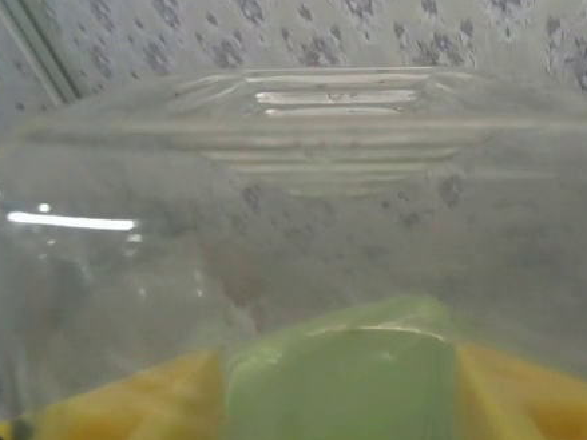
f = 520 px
How far does point (50, 6) lie from the point of view of this shot (centimetres)? Number only. 65.4
Range to point (403, 46) (centimetres)? Number only. 40.9
From the camera, how far is point (162, 71) (centimetres)? Number only. 61.4
How much distance separates the camera from point (514, 40) (centimetres)? Number only. 35.5
Seen from the camera, which is farther off, point (26, 63) or point (376, 38)? point (26, 63)
How far are point (403, 46) and point (376, 38) from each other (centimetres)? Number only. 2.4
Need depth of point (292, 52) from the camera. (Unit: centimetres) Number only. 48.2
